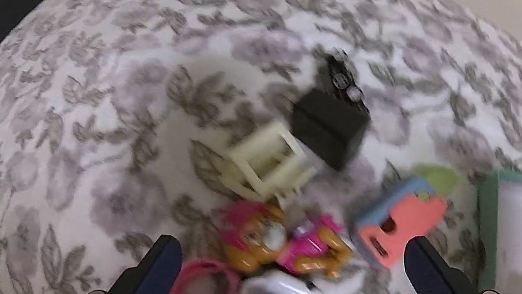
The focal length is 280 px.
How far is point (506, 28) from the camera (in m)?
0.333
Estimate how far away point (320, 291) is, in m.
0.156
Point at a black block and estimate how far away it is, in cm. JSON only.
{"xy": [327, 124], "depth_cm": 18.2}
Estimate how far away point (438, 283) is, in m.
0.079
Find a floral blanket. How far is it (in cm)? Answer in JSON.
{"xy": [83, 143], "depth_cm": 20.9}
